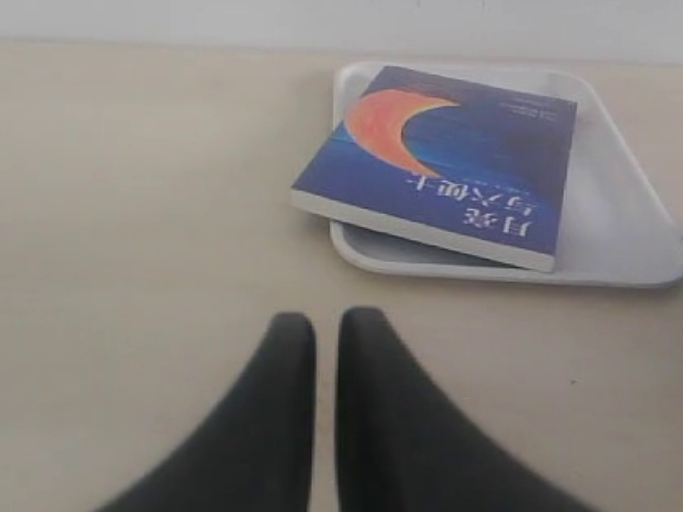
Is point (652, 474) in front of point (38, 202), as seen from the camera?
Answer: yes
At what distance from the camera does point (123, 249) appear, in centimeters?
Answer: ~44.4 centimetres
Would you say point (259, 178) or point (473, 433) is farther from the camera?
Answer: point (259, 178)
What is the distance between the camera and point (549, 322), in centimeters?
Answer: ~41.3 centimetres
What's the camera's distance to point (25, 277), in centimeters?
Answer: ~42.1 centimetres
